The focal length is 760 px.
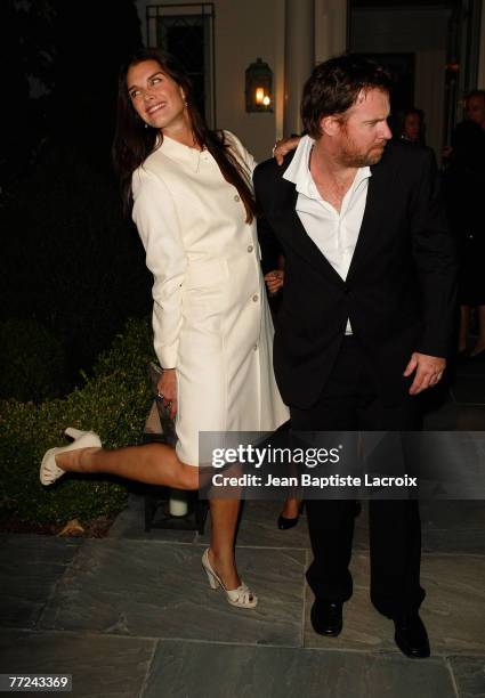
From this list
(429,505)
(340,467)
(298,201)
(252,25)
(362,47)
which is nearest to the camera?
(298,201)

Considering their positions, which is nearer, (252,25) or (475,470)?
(475,470)

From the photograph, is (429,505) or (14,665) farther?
(429,505)

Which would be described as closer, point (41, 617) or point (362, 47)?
point (41, 617)

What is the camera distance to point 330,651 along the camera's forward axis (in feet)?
9.67

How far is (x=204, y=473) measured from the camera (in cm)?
302

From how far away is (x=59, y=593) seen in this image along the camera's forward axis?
3.37m

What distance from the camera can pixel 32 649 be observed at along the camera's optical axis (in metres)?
2.99

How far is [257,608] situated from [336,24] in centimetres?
977

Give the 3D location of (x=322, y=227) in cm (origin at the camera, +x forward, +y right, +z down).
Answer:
(270, 28, -43)

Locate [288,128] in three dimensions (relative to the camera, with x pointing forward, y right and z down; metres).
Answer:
(10.52, 0.63, -3.05)

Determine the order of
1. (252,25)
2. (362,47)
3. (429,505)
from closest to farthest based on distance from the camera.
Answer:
(429,505), (252,25), (362,47)

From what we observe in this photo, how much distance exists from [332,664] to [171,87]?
225 cm

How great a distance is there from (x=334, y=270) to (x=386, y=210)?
0.89 feet

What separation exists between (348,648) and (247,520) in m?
1.13

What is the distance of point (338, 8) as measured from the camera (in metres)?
11.0

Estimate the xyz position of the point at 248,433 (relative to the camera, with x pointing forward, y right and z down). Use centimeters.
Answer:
(304, 2, 34)

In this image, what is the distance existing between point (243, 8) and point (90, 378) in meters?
8.11

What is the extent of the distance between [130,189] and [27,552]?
6.18ft

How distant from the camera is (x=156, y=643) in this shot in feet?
9.88

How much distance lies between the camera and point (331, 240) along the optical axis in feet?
8.84

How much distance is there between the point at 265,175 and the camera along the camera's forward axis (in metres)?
2.83

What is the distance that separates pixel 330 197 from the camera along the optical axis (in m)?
2.71
